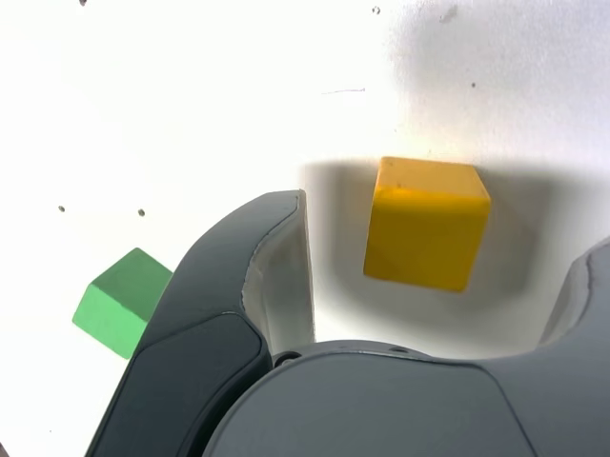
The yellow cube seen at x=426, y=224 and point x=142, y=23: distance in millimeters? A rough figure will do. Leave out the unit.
153

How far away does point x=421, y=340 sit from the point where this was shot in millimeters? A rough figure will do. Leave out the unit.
210

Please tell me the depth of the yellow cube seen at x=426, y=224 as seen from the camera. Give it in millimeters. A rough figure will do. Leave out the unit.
136

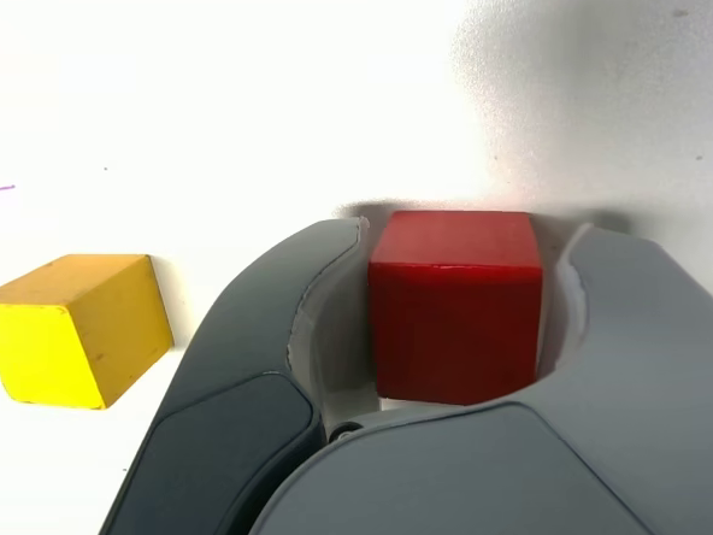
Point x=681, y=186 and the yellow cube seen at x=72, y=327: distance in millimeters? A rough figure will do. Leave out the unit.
181

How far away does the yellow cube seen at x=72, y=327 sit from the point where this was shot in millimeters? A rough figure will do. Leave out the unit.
145

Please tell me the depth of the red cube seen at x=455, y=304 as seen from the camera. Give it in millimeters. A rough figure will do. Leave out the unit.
111

